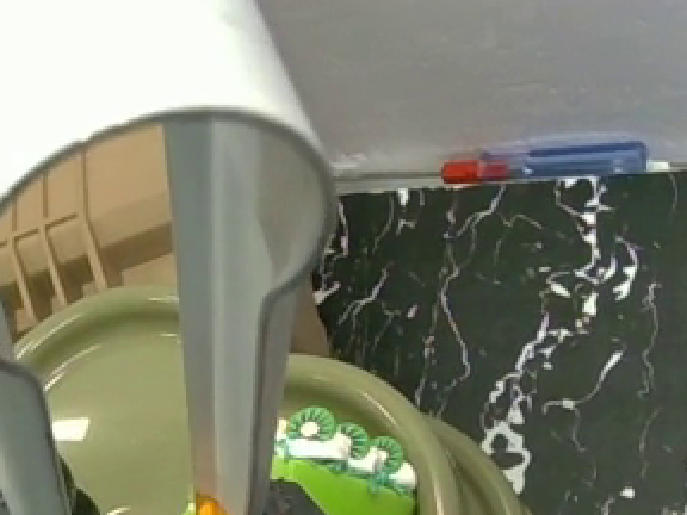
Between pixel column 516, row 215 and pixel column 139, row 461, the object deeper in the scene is pixel column 516, row 215.
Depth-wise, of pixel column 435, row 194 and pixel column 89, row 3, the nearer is pixel column 89, row 3.
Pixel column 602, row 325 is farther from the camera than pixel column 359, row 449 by 30.3 cm.
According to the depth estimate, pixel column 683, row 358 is 55.4 cm from the camera.
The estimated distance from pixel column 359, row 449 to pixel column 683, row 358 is 32.4 cm.
